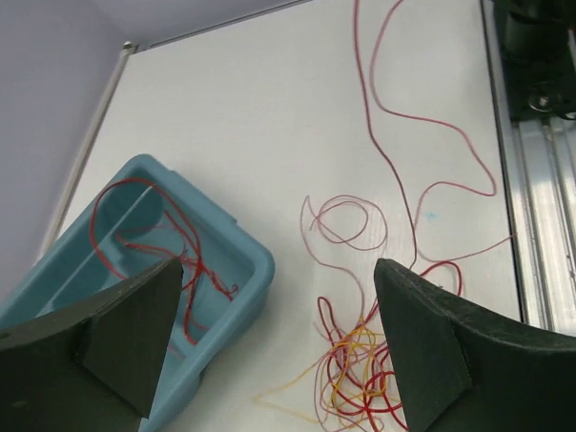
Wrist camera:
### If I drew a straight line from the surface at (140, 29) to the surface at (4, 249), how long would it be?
55.7cm

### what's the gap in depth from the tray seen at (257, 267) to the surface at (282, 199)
13.8cm

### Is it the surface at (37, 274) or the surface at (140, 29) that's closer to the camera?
the surface at (37, 274)

